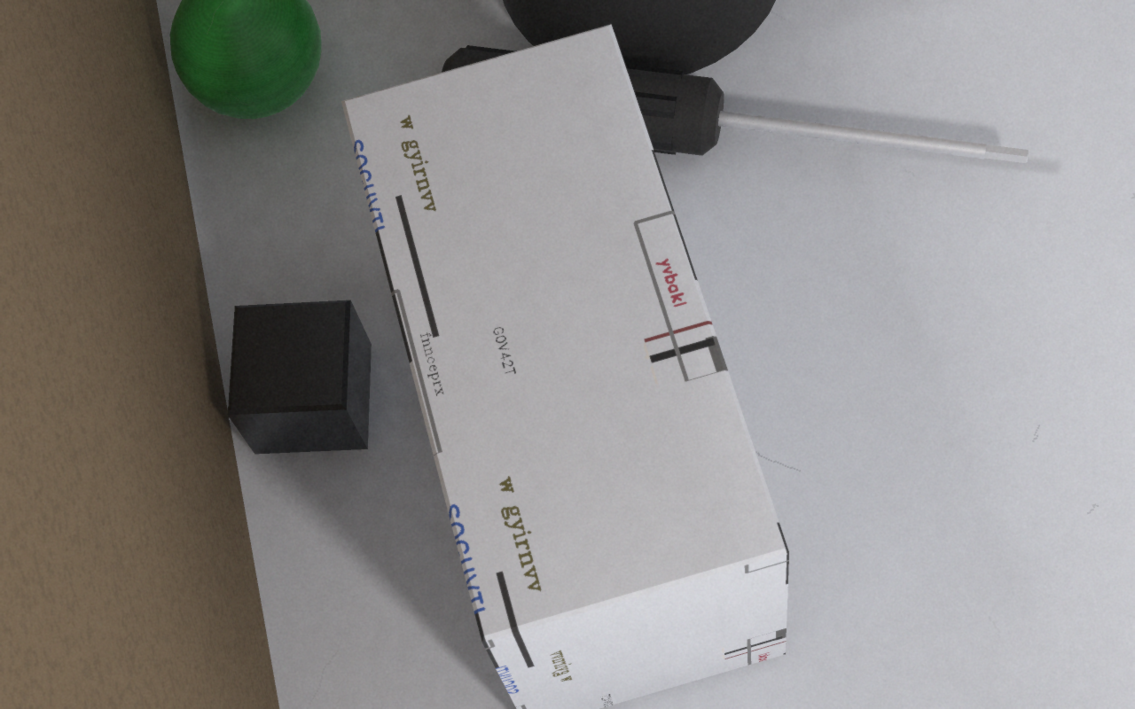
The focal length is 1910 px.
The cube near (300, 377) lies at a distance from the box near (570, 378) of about 8.5 cm.
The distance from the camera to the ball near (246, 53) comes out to 46.2 cm.
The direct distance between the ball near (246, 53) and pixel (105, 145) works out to 7.3 cm.
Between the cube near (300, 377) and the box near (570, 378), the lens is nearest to the box.
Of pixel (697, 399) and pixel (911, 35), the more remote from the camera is pixel (911, 35).
